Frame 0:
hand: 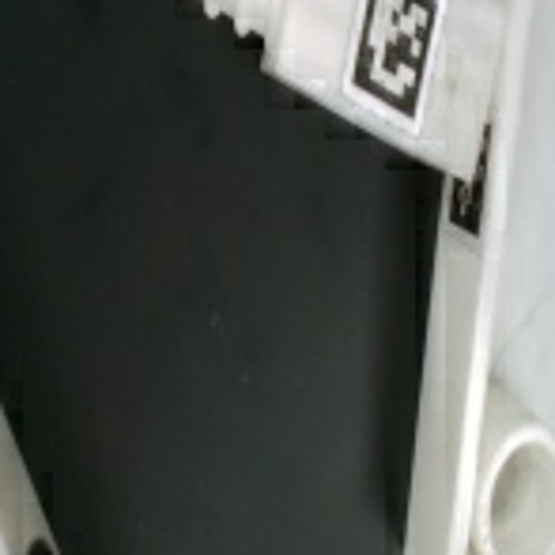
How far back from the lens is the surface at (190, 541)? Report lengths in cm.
20.8cm.
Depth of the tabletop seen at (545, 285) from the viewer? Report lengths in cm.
21.7cm.
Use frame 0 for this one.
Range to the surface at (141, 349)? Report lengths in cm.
19.8cm.
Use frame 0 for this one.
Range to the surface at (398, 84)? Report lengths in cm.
17.2cm.
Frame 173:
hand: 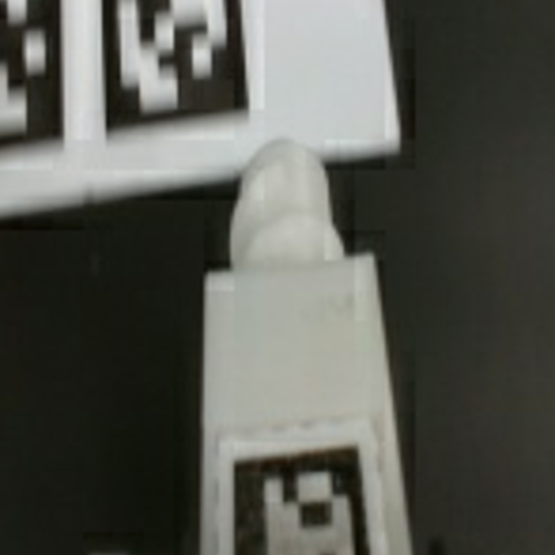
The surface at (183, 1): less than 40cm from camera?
Yes.
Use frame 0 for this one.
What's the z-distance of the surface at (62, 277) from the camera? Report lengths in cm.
19.1cm.
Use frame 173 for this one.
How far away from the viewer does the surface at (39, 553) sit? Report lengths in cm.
17.1cm.
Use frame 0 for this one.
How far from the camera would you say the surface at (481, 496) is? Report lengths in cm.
19.0cm.
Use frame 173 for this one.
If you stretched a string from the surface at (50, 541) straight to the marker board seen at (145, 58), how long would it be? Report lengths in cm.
9.2cm.
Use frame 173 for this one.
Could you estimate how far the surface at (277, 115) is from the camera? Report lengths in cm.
20.1cm.
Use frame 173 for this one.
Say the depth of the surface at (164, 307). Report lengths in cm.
18.7cm.
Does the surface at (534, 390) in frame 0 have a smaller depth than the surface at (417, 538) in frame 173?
No.
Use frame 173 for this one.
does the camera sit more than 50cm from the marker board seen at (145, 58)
No.
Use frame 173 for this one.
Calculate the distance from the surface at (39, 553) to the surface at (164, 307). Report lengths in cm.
5.4cm.
